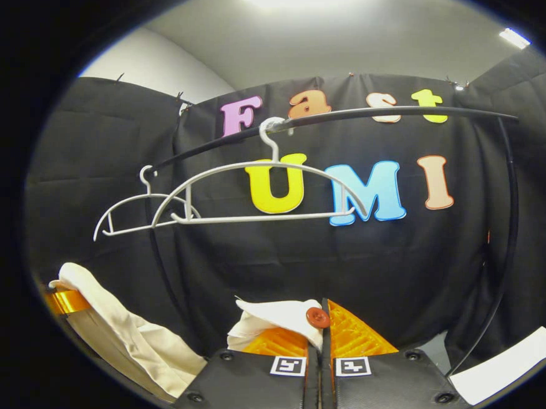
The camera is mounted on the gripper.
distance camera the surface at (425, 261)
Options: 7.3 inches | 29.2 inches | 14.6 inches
29.2 inches
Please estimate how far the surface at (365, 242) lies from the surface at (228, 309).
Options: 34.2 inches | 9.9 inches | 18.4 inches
34.2 inches
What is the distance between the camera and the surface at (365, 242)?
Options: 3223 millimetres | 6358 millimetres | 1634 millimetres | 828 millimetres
828 millimetres
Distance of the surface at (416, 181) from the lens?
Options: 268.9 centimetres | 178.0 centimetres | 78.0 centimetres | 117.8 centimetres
78.0 centimetres
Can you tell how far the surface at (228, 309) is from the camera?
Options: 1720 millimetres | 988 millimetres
988 millimetres
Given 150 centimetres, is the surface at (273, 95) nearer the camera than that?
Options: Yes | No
Yes
